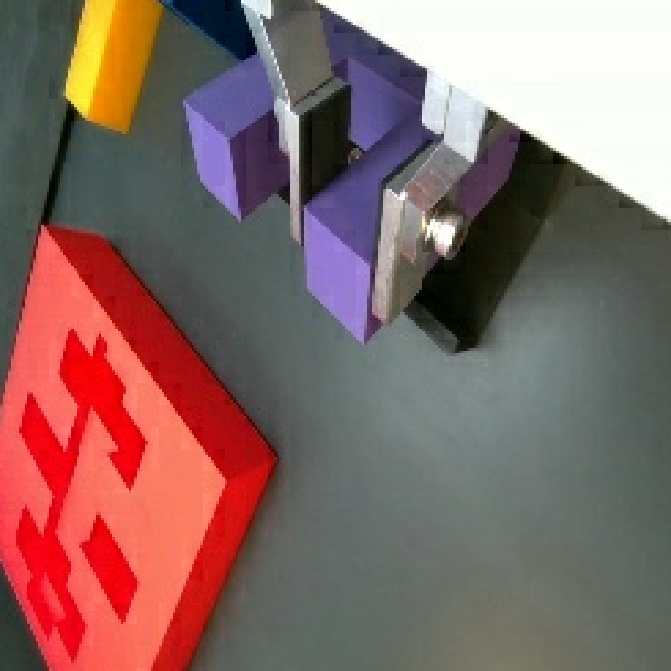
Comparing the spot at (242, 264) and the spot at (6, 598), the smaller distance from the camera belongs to the spot at (242, 264).
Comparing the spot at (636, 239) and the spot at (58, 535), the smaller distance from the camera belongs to the spot at (636, 239).
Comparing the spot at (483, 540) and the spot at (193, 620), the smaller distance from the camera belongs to the spot at (483, 540).
